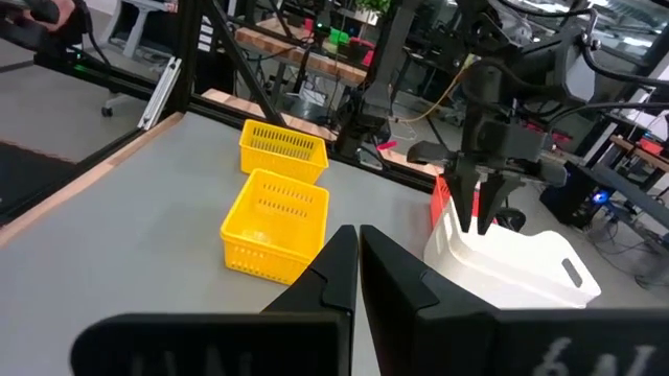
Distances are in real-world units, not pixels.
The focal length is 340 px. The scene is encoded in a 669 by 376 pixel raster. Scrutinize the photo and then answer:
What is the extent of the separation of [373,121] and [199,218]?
0.390 metres

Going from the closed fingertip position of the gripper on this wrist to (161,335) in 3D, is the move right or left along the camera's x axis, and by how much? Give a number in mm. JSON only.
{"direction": "left", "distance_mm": 28}

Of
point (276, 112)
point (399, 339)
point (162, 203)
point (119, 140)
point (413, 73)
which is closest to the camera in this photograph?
point (399, 339)

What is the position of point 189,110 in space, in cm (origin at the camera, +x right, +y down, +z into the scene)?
(-28.6, -15.2, 67.8)

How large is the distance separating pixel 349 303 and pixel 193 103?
719 mm

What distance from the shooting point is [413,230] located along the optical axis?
1.955 ft

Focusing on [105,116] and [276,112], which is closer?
[276,112]

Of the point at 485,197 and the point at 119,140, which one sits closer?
the point at 485,197

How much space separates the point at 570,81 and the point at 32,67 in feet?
9.334

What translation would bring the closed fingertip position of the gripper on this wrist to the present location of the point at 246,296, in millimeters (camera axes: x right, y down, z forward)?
(-106, 103, 265)

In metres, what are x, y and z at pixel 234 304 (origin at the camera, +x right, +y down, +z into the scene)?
(-0.104, 0.126, 0.361)

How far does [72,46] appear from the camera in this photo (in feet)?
2.077

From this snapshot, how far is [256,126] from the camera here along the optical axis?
62.0 cm

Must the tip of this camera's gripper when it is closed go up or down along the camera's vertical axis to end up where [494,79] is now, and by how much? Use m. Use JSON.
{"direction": "up", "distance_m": 0.139}

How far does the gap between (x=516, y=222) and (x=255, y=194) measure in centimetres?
57.1

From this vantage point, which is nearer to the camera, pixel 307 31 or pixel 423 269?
pixel 423 269

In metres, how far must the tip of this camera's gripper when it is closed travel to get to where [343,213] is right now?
0.461

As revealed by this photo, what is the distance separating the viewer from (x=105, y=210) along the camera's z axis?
0.407 m

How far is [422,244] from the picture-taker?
0.570 metres

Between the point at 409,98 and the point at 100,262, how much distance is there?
3919mm

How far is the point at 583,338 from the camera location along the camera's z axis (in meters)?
0.035

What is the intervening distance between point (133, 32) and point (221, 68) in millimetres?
544

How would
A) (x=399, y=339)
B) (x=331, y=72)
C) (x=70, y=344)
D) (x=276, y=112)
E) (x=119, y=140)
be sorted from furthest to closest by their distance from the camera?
(x=331, y=72), (x=276, y=112), (x=119, y=140), (x=70, y=344), (x=399, y=339)

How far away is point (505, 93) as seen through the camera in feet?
1.251

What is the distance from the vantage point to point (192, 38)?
0.606 meters

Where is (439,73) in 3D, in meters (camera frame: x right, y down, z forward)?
(1.170, -1.230, 3.699)

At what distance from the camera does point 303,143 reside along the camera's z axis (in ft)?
2.141
